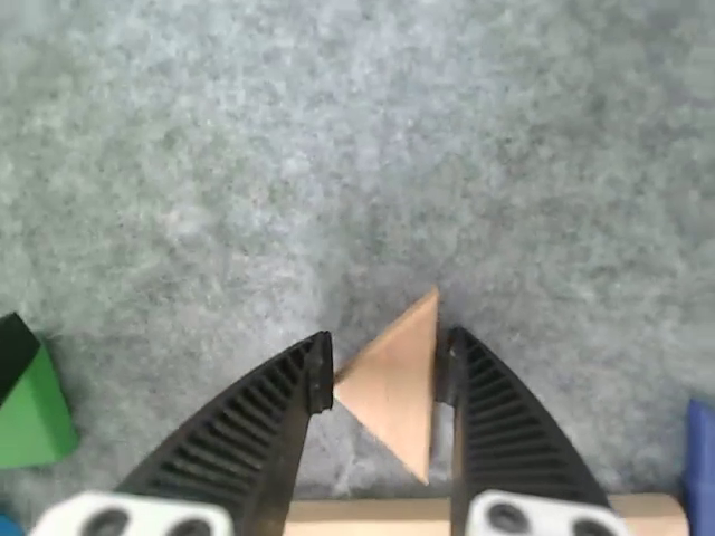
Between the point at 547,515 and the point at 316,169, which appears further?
the point at 316,169

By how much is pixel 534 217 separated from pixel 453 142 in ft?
0.083

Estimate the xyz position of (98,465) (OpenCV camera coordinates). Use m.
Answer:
(-0.073, 0.058, 0.146)

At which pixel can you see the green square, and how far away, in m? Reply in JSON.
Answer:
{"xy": [28, 419], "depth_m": 0.134}

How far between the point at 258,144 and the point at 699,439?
0.121 meters

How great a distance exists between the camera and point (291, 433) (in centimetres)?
9.9

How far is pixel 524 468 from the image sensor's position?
84 mm

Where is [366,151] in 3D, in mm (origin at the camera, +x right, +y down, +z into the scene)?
(3, -26, 119)

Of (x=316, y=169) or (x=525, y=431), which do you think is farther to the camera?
(x=316, y=169)

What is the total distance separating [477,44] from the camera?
0.111m

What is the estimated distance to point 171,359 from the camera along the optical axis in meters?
0.137

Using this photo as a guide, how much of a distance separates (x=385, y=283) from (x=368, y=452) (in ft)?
0.151

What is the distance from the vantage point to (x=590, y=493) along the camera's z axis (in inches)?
3.09

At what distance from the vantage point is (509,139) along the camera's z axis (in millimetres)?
113

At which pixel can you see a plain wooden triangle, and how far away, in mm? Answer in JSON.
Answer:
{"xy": [391, 381], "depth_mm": 117}

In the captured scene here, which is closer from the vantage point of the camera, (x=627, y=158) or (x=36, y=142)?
(x=627, y=158)

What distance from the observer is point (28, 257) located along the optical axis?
0.138 m

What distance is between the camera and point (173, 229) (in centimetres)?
13.0

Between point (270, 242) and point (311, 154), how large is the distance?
0.079 ft
